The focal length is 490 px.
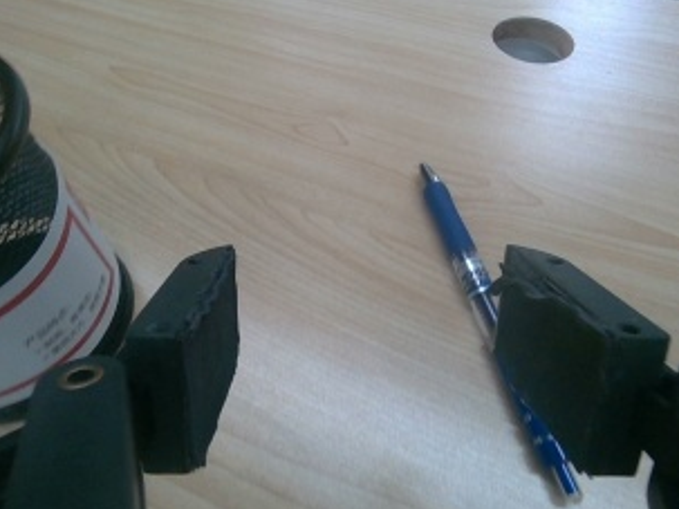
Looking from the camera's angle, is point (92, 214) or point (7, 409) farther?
point (92, 214)

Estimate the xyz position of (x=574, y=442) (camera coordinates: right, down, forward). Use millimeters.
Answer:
(36, 29, 76)

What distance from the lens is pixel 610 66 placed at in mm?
293

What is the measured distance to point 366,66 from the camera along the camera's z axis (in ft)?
0.95

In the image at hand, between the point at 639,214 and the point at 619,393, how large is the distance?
0.631 ft

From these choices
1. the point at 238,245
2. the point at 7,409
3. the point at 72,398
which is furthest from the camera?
the point at 238,245

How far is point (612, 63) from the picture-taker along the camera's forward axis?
0.29 meters

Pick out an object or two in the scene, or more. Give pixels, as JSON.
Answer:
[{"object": "blue pen", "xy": [487, 310]}]

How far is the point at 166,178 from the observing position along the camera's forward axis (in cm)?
23.9

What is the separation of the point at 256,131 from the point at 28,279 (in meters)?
0.15

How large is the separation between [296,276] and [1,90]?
121 millimetres

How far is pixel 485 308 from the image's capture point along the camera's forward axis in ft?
0.64

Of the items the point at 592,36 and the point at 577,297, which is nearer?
the point at 577,297

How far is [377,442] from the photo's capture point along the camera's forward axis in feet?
0.56

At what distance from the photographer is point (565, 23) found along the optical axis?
0.32m

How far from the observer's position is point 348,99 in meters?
0.27

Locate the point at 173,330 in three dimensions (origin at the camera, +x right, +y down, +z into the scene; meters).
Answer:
(-0.024, 0.011, 0.070)

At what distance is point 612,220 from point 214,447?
19.8 cm
